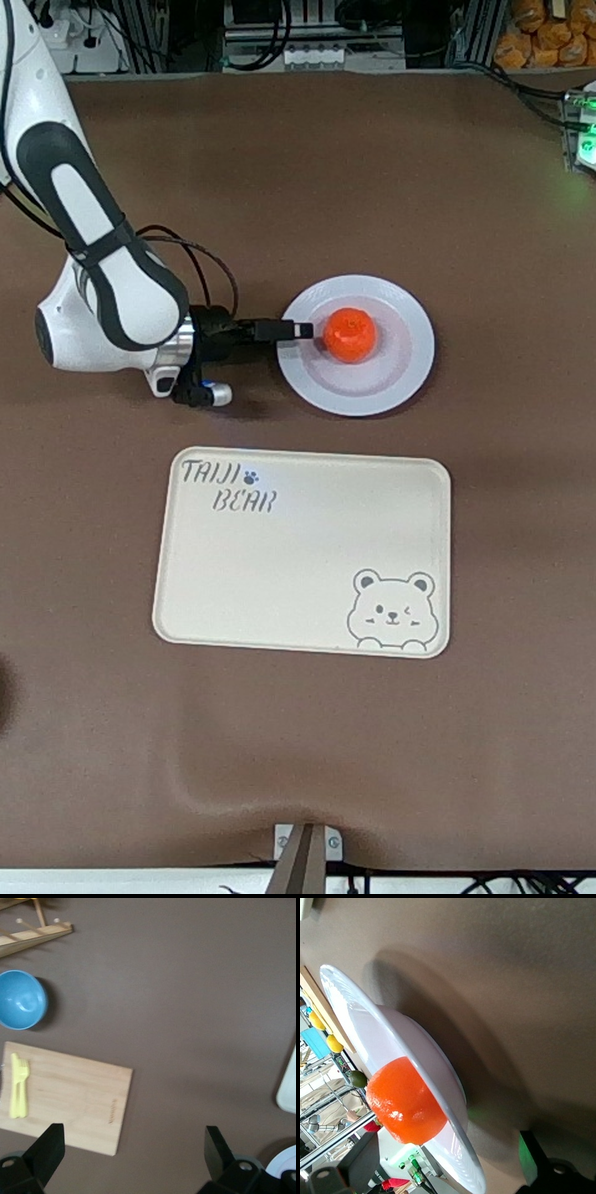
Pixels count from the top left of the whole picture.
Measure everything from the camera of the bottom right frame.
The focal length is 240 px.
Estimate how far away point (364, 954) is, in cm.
20.0
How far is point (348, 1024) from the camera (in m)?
0.24
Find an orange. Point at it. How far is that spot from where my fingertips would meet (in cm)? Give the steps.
Where the fingertips would meet: pixel (449, 1133), depth ≈ 16.4 cm
Orange: pixel (405, 1100), depth ≈ 17.6 cm
Ahead = object depth - fingertip depth = 17.6 - 16.4 = 1.2 cm
Right of the fingertips ≈ -3.4 cm
Down from the fingertips ≈ -2.0 cm
Distance = √(ahead² + right² + down²) = √(1.2² + (-3.4)² + (-2.0)²) = 4.1 cm
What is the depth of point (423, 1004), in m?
0.16
